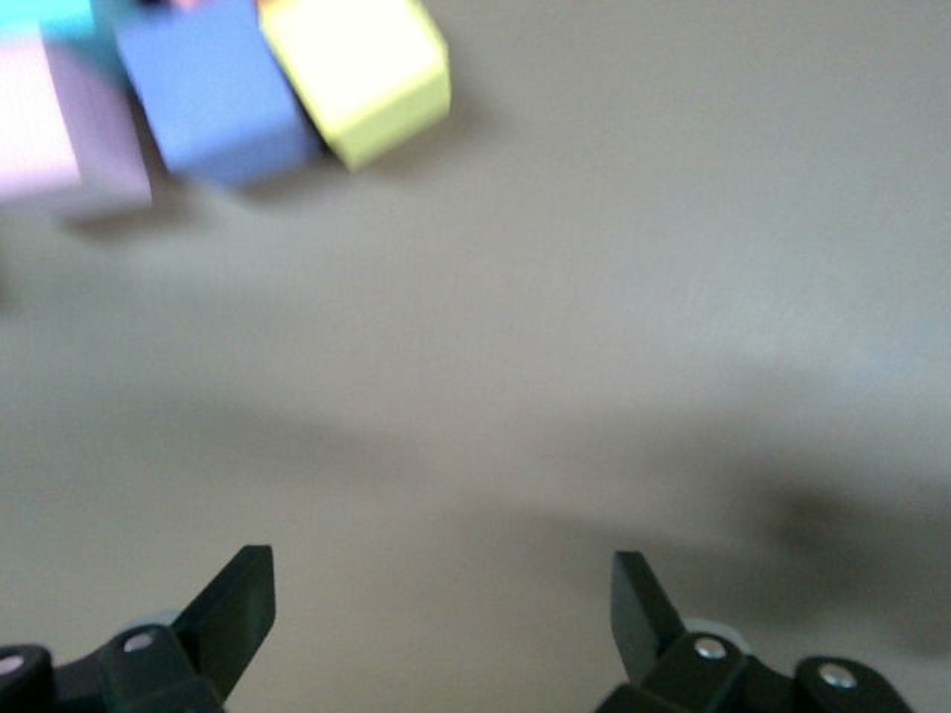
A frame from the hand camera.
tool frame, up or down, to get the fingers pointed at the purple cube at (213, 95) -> up
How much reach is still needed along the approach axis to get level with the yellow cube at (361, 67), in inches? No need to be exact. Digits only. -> 4
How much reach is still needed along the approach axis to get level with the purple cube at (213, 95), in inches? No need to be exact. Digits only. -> 4
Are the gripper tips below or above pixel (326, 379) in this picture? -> below
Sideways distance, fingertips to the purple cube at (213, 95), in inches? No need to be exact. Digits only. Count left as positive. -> +4
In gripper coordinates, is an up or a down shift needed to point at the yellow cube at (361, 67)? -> up
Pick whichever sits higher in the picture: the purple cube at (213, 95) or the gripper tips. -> the purple cube at (213, 95)
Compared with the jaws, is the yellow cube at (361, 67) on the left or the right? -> left
